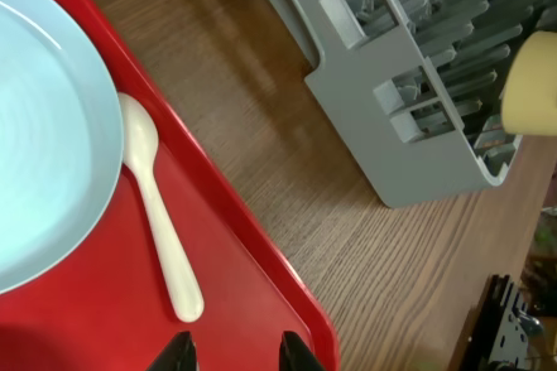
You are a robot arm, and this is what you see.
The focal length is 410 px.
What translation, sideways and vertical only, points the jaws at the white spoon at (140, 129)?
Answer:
6.4 centimeters to the left, 0.1 centimeters up
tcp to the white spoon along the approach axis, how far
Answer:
approximately 18.9 centimeters
